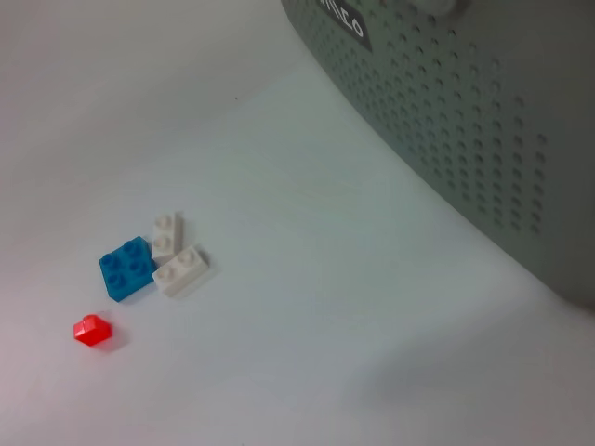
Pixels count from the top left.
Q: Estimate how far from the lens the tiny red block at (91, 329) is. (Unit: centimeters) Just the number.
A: 33.4
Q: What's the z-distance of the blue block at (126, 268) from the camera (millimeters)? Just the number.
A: 355
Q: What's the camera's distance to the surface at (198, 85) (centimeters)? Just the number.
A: 43.1
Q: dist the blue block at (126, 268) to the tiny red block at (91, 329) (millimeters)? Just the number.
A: 43
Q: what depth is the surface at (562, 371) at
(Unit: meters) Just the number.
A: 0.258
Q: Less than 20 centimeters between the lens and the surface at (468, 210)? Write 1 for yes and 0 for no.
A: 0
